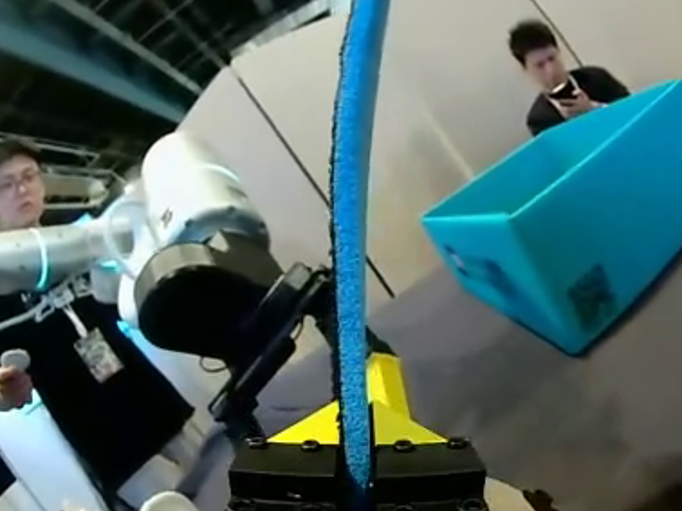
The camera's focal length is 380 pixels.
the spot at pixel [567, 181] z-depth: 10.2 in
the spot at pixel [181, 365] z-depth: 76.7 in
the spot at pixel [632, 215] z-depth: 10.3 in
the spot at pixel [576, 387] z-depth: 9.7 in
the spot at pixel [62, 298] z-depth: 31.4 in
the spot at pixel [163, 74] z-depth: 208.0 in
